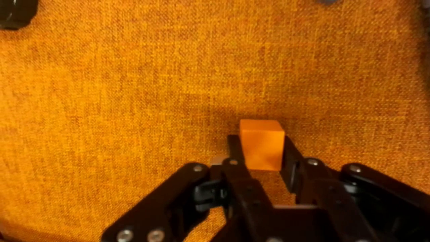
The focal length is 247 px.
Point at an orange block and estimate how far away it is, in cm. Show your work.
Pixel: (262, 148)
Edge pixels: (261, 169), (262, 120)
Apparent size = √((262 - 261)² + (169 - 120)²) = 49 px
True size ≈ 3.1 cm
Distance from the camera = focal length × true size / apparent size = 247 × 3.1 / 49 = 15.6 cm
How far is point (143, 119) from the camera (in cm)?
17.9
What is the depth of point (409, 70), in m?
0.143
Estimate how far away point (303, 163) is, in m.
0.128
